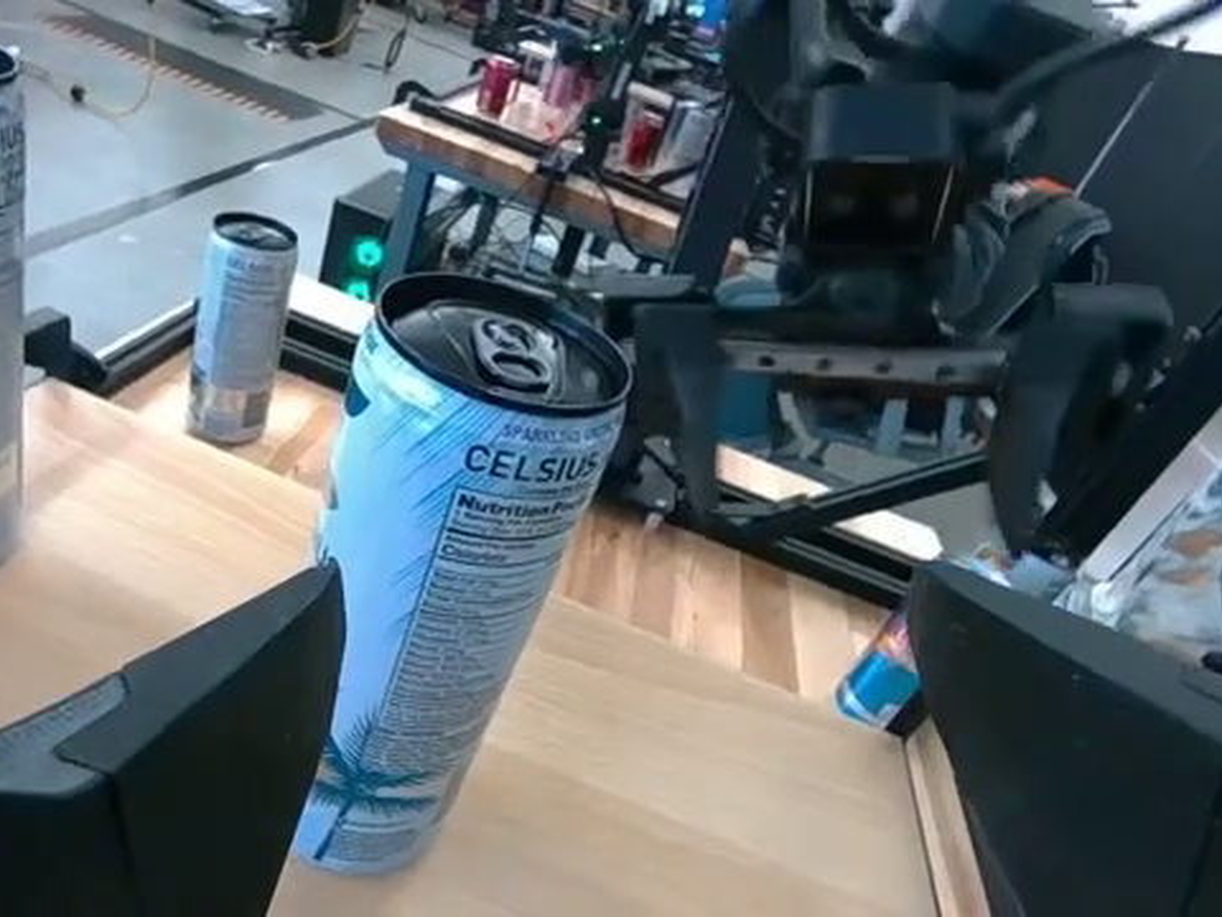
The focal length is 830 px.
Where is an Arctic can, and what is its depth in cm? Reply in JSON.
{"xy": [487, 380], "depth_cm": 15.7}
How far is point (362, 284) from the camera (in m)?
2.206
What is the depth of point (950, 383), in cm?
28.9
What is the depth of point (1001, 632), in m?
0.086
